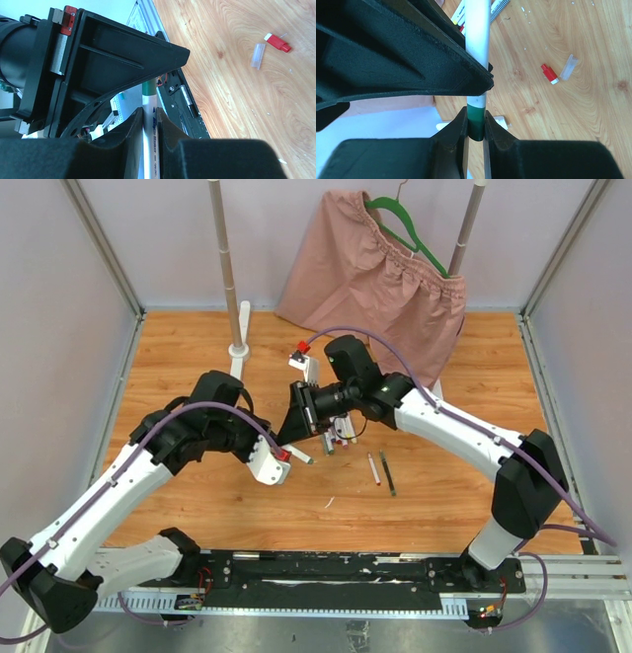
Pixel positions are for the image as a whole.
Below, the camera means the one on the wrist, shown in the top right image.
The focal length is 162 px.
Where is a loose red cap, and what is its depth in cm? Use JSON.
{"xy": [549, 73], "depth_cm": 29.0}
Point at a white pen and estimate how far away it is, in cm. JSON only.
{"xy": [477, 41], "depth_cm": 8.4}
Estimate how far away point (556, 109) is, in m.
0.322
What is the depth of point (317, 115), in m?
0.133
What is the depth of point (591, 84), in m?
0.263
